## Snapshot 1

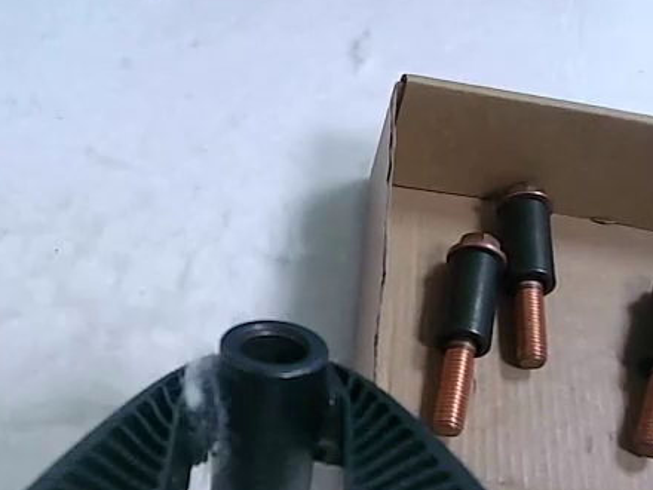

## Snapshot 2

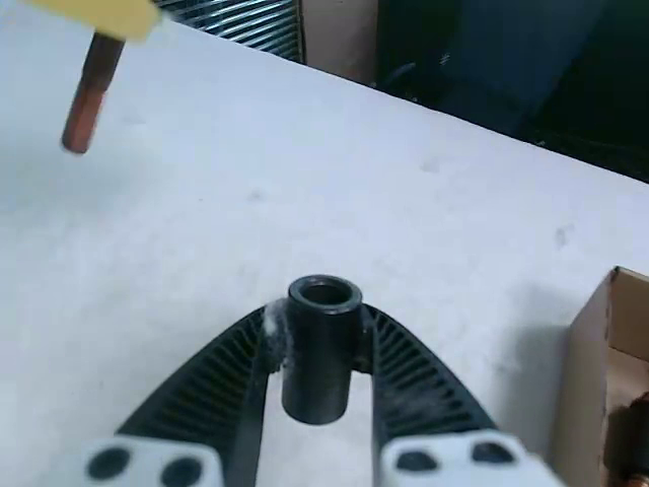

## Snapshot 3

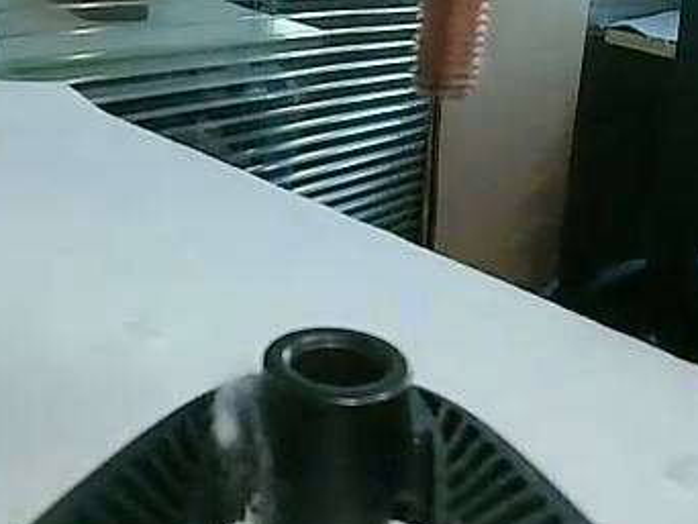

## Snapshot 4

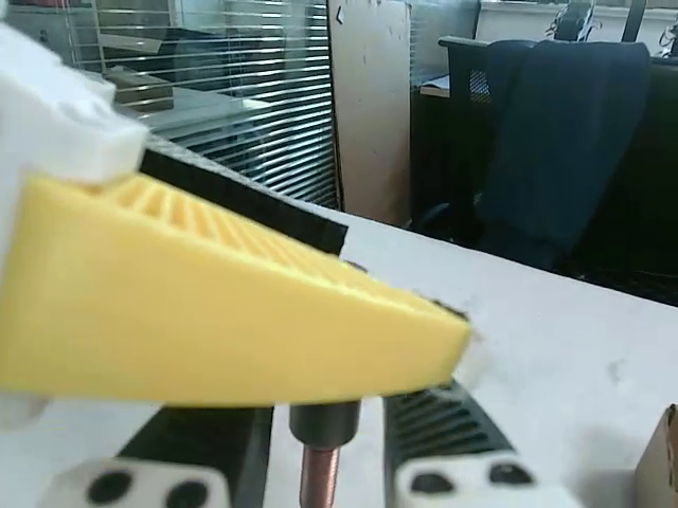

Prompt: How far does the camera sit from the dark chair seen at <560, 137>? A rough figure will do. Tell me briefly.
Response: 48 cm from the camera.

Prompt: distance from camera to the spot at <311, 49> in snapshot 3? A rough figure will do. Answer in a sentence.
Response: I'd say 124 cm.

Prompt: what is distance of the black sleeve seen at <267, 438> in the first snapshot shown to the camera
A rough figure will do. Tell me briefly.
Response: Somewhere near 11 cm.

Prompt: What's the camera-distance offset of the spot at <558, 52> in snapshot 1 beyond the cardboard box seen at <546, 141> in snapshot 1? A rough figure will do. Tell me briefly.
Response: Something like 13 cm.

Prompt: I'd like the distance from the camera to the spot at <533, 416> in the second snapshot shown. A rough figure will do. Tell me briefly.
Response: 22 cm or so.

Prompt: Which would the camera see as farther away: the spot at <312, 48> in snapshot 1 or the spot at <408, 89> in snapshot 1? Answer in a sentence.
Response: The spot at <312, 48> in snapshot 1 is more distant.

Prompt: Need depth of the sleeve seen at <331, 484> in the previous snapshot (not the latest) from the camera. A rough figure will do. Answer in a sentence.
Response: It's roughly 11 cm from the lens.

